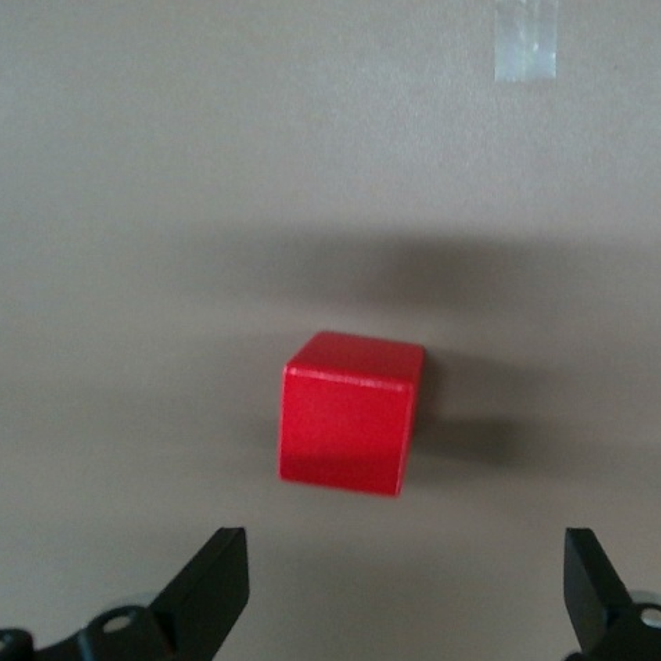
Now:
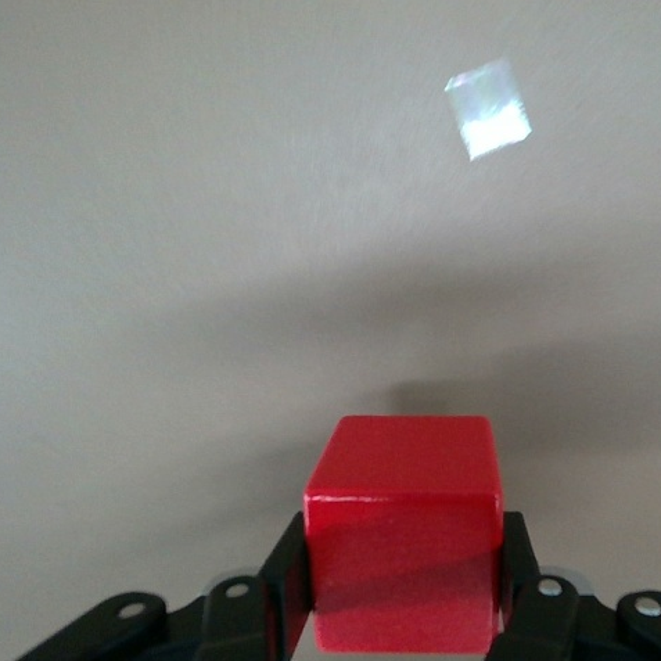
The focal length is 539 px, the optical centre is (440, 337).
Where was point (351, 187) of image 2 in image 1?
[374, 65]
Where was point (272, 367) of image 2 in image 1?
[244, 210]
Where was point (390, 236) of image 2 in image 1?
[394, 126]
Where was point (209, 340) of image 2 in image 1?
[195, 162]
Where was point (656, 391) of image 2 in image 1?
[584, 361]
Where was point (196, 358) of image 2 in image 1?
[176, 175]
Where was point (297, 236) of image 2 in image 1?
[308, 93]
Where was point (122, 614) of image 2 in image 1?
on the gripper
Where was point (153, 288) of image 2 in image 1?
[156, 93]
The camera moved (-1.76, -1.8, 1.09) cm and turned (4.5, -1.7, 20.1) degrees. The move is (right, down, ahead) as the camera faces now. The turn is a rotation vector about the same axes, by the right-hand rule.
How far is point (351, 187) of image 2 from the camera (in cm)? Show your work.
In image 1: (374, 65)
Lens distortion: small
Corrected for the turn = (374, 65) rotated by (-4.5, 1.7, -20.1) degrees = (313, 151)
Parallax in x = 313 - 351 = -38 px
Pixels from centre = 313 - 440 = -127 px
Depth = (focal length * move right - pixels from centre * move ahead) / parallax = (539 * (-1.76) - (-127) * 1.09) / (-38) = (-948.64 - (-138.43)) / (-38) = -810.21 / (-38) = 21.3 cm
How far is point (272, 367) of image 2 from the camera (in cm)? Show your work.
In image 1: (244, 210)
Lens distortion: small
Corrected for the turn = (244, 210) rotated by (-4.5, 1.7, -20.1) degrees = (240, 325)
Parallax in y = 325 - 367 = -42 px
Pixels from centre = 325 - 337 = -12 px
Depth = (focal length * move down - pixels from centre * move ahead) / parallax = (539 * (-1.8) - (-12) * 1.09) / (-42) = (-970.2 - (-13.08)) / (-42) = -957.12 / (-42) = 22.8 cm
